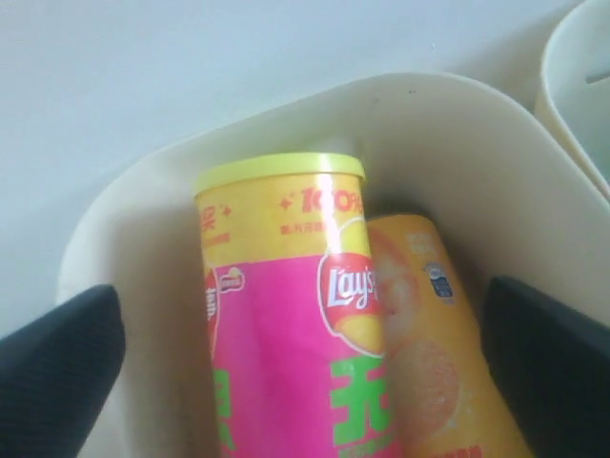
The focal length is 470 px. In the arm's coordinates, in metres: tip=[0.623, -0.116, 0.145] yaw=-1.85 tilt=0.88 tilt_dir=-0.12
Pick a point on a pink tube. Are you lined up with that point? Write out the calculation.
Pink tube: at (277, 383)
Going straight down, the gripper lands at: (330, 362)
Offset right in the picture ~ -0.017 m
Offset up in the picture ~ -0.007 m
Picture right, in the arm's axes = (cos(yaw), sin(yaw)) = (cos(-1.85), sin(-1.85)) = (-0.276, -0.961)
Picture up, in the arm's axes = (-sin(yaw), cos(yaw)) = (0.961, -0.276)
Move = offset right * picture right + offset up * picture up = -0.017 * (-0.276, -0.961) + (-0.007) * (0.961, -0.276) = (-0.002, 0.018) m
New position = tip + move = (0.623, -0.116) + (-0.002, 0.018) = (0.621, -0.098) m
Distance to move = sqrt((-0.002)**2 + 0.018**2) = 0.018 m
Lined up (within 0.02 m)? 0.018 < 0.02, so yes
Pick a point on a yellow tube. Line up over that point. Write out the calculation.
Yellow tube: at (429, 363)
Going straight down, the gripper lands at: (330, 362)
Offset right in the picture ~ 0.035 m
Offset up in the picture ~ 0.009 m
Picture right, in the arm's axes = (cos(yaw), sin(yaw)) = (cos(-1.85), sin(-1.85)) = (-0.276, -0.961)
Picture up, in the arm's axes = (-sin(yaw), cos(yaw)) = (0.961, -0.276)
Move = offset right * picture right + offset up * picture up = 0.035 * (-0.276, -0.961) + 0.009 * (0.961, -0.276) = (-0.001, -0.036) m
New position = tip + move = (0.623, -0.116) + (-0.001, -0.036) = (0.622, -0.152) m
Distance to move = sqrt((-0.001)**2 + (-0.036)**2) = 0.036 m
Lined up before the move (within 0.02 m)? 0.036 >= 0.02, so no
